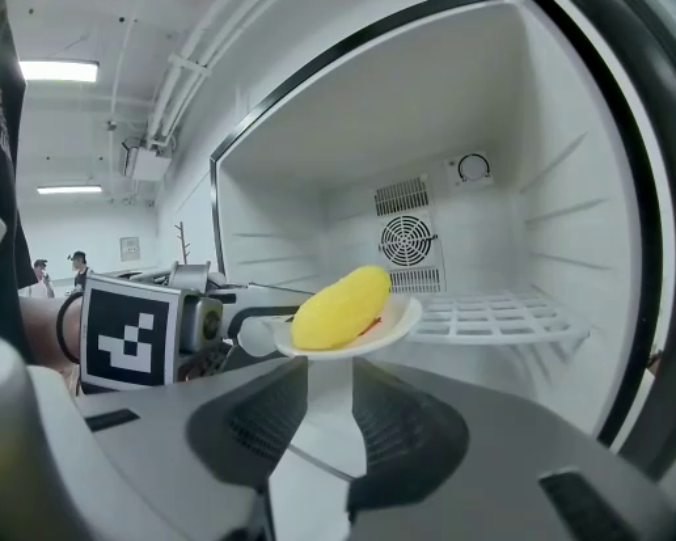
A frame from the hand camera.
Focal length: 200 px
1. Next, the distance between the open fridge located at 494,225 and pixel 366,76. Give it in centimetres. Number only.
24.9
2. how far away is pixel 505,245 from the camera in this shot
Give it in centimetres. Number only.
23.2
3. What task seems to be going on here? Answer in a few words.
Moving a plate of food at a fridge
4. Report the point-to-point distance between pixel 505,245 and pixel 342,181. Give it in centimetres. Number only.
29.0
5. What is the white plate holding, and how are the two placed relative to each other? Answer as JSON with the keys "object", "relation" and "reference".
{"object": "yellow oval item", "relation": "on", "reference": "white plate"}
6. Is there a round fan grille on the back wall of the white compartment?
Yes, there is a round fan grille on the back wall.
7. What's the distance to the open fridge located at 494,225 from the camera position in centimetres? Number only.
23.7
